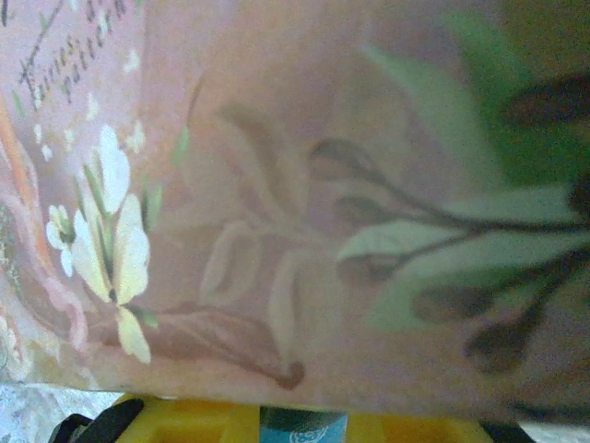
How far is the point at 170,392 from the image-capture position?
0.060 metres

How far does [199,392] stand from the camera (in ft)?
0.208

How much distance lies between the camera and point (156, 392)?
0.063m

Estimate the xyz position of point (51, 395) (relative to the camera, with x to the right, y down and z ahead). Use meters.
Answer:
(-0.260, 0.184, 0.378)

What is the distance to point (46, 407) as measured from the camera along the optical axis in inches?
15.70

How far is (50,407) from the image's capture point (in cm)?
38.9

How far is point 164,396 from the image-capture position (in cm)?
6.1

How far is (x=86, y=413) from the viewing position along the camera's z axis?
0.322 meters

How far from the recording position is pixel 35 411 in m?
0.429

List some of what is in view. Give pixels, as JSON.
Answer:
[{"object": "padlock", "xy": [302, 431]}]

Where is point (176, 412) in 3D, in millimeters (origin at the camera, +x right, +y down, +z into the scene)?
(-20, 32, 60)
